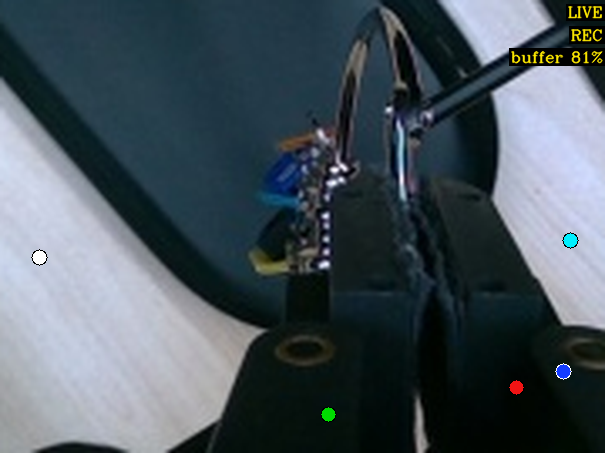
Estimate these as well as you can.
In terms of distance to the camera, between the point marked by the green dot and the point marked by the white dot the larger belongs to the point marked by the white dot.
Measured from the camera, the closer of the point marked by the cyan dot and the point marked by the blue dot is the point marked by the blue dot.
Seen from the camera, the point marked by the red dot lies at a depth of 78 millimetres.
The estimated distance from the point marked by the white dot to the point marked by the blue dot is 295 millimetres.
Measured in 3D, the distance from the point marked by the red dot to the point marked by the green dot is 25 millimetres.
